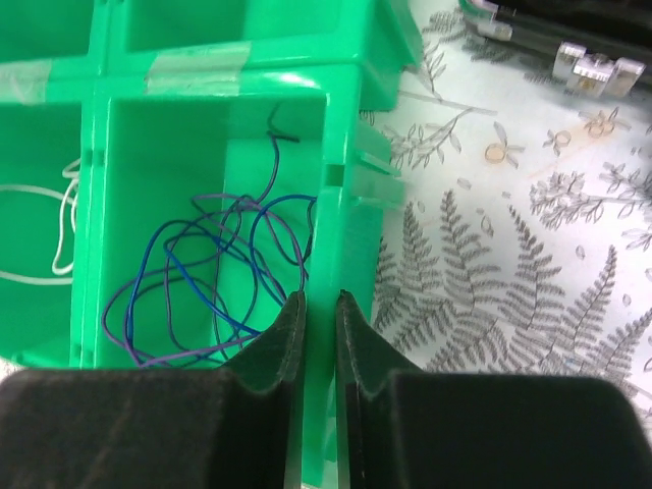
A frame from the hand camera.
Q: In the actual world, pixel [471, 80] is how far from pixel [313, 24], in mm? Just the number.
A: 91
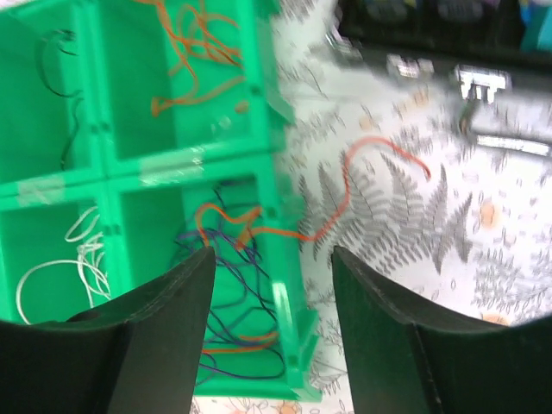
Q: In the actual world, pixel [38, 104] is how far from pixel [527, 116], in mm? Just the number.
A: 398
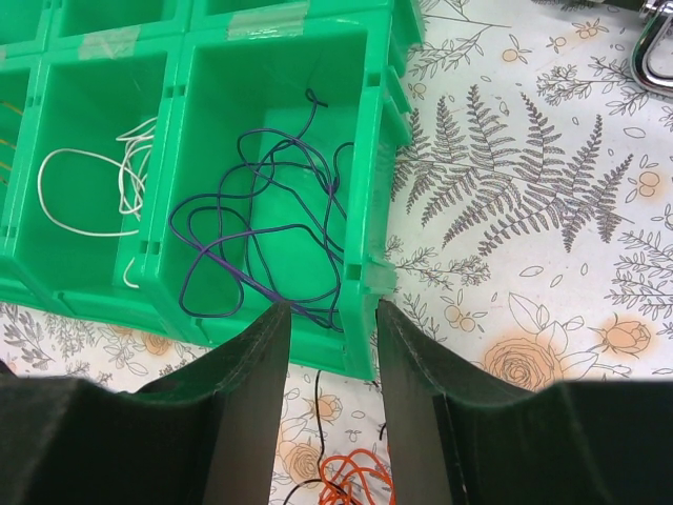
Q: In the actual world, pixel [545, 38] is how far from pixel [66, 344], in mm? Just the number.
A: 420
